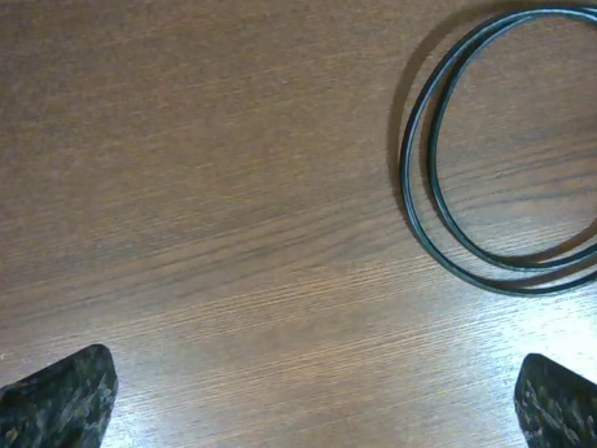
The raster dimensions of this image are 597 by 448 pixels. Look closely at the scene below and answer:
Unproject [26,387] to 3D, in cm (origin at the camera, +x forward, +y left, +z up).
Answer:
(7.3, 4.6, -2.8)

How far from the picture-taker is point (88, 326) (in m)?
0.26

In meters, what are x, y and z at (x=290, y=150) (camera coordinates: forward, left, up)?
(0.243, 0.004, 0.042)

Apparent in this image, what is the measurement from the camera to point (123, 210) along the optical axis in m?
0.25

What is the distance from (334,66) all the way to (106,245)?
0.17 meters

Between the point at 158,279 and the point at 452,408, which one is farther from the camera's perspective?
the point at 452,408

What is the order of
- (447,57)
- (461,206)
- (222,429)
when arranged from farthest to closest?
(222,429)
(461,206)
(447,57)

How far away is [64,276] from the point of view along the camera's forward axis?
0.25 meters

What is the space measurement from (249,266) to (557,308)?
8.13 inches

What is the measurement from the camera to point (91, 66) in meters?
0.23

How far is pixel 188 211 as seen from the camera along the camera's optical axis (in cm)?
24.8

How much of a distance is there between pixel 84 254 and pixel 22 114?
0.08 metres

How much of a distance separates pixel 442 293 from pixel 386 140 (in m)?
0.10

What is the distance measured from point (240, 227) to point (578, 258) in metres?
0.22

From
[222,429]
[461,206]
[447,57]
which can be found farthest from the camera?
[222,429]

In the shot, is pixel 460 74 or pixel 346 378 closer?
pixel 460 74

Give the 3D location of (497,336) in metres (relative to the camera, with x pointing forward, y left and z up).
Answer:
(0.272, -0.134, -0.075)

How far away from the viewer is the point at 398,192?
251mm

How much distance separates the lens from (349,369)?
272 mm

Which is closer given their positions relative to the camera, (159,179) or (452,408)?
(159,179)

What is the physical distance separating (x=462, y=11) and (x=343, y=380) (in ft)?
0.77

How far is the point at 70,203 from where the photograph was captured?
0.24m

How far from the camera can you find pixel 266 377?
27.1 cm
